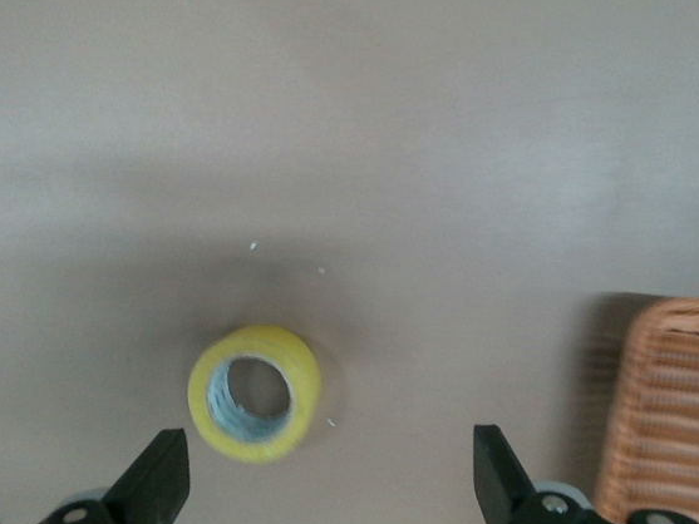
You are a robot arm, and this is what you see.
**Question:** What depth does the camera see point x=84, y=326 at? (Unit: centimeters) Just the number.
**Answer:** 47.0

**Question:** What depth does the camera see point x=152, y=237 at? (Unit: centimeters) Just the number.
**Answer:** 45.3

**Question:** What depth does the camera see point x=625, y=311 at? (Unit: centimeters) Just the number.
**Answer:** 41.6

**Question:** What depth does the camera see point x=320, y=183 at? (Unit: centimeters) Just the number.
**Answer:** 43.2

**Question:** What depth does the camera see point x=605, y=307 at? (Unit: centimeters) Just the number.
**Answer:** 41.7

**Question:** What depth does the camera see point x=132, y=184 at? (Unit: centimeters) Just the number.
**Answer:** 44.9

